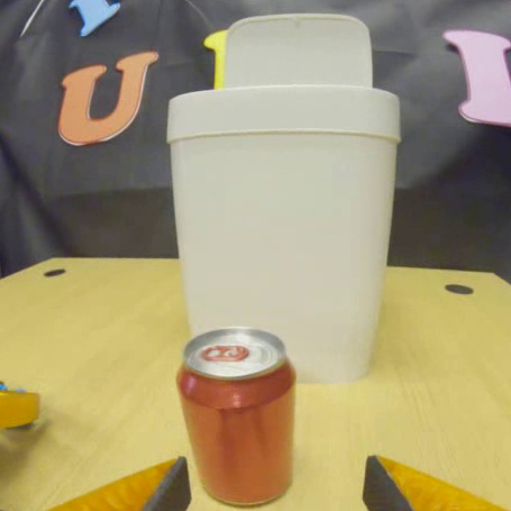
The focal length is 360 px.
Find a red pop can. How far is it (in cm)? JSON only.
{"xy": [236, 374], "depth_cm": 17.2}
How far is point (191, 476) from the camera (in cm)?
22.8
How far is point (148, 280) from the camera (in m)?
0.663
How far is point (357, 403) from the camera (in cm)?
31.5
